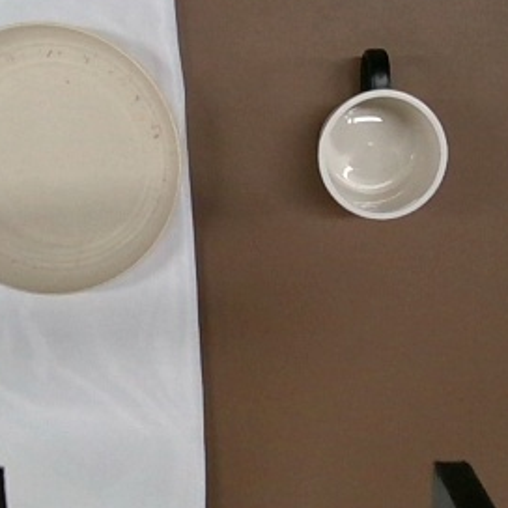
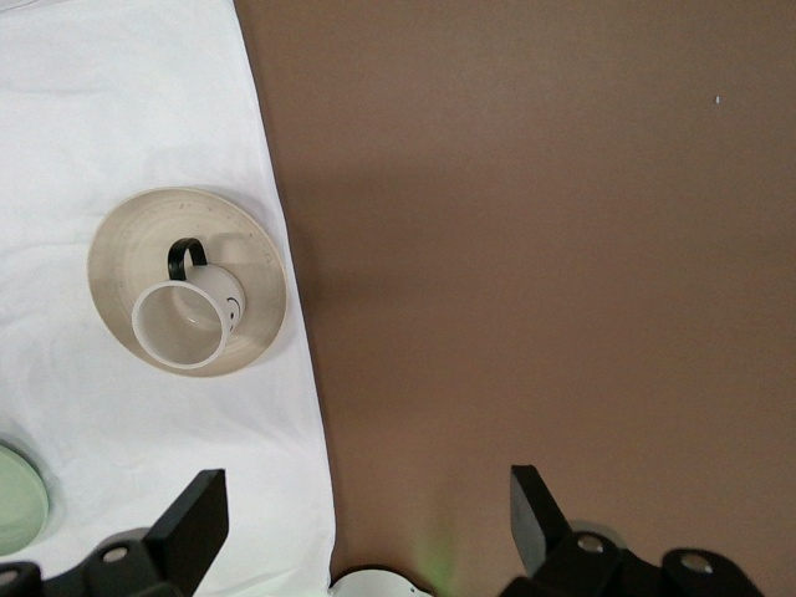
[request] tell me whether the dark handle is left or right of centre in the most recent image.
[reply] left
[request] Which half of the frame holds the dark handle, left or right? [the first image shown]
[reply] right
